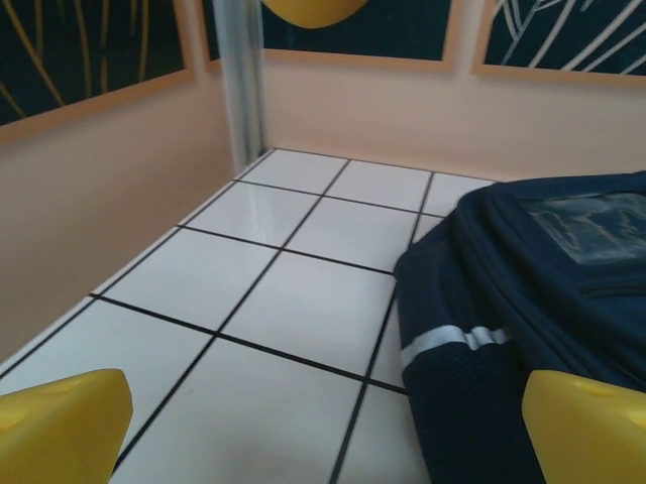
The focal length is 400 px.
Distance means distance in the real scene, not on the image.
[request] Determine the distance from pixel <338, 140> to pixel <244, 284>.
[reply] 283 mm.
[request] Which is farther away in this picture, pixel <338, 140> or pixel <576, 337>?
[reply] Pixel <338, 140>.
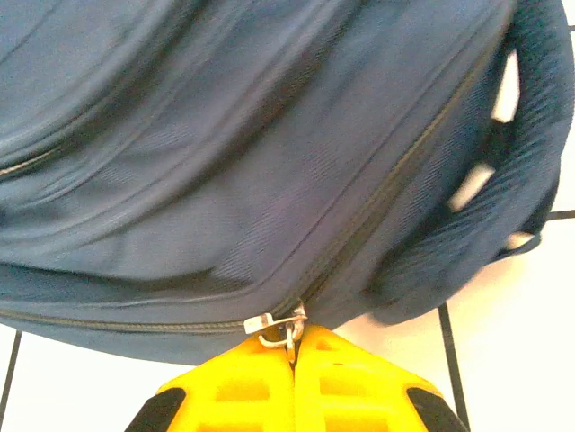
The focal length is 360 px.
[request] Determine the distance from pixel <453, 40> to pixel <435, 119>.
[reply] 17 mm.
